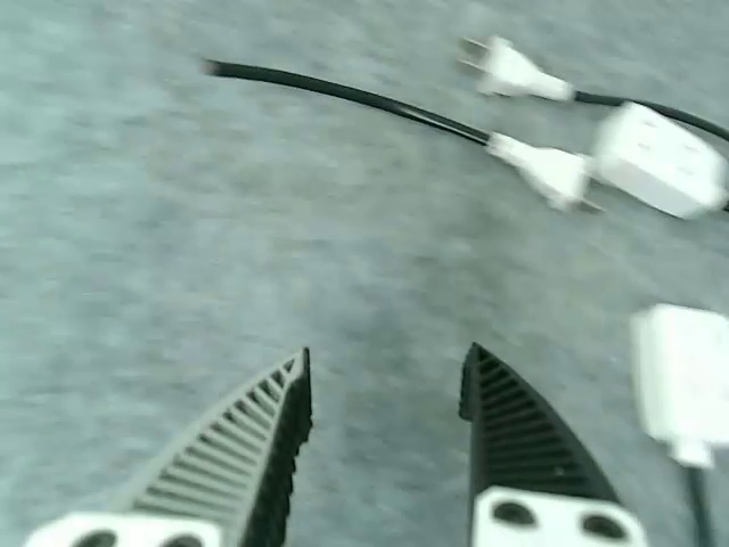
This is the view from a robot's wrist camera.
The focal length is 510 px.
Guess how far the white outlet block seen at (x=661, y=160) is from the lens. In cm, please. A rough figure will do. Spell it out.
Twenty-one centimetres
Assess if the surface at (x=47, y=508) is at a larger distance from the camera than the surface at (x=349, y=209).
Nope
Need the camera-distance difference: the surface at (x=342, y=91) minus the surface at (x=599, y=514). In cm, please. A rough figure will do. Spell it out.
Fourteen centimetres
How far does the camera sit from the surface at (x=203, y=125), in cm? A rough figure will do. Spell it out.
Twenty centimetres
